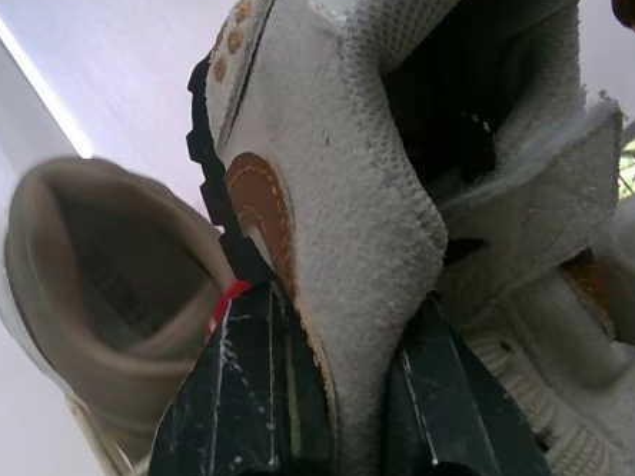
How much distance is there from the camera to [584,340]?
4.10 inches

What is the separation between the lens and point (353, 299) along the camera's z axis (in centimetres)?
6.8

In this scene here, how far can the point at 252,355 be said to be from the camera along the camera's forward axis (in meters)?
0.067

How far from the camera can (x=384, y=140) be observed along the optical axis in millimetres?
66

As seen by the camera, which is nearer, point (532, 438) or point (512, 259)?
point (532, 438)

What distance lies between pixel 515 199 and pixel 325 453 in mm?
49

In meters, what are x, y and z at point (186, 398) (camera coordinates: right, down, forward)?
(-0.015, 0.019, 0.064)

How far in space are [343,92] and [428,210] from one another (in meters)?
0.017

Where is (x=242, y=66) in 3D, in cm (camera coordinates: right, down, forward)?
(-1.3, -2.9, 9.5)

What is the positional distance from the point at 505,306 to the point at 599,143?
3.0 centimetres

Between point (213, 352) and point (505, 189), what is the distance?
5.0 centimetres

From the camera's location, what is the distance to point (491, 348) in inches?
3.64

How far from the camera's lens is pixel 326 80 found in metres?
0.070

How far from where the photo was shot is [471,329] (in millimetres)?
93

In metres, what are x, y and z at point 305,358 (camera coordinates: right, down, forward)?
(-0.002, 0.015, 0.070)

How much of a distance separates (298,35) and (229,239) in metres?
0.046

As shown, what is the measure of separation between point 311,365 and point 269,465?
0.015 meters

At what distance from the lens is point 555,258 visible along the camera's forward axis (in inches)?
3.85

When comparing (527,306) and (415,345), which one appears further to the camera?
(527,306)

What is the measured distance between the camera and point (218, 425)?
2.36 inches

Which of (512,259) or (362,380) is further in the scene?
(512,259)
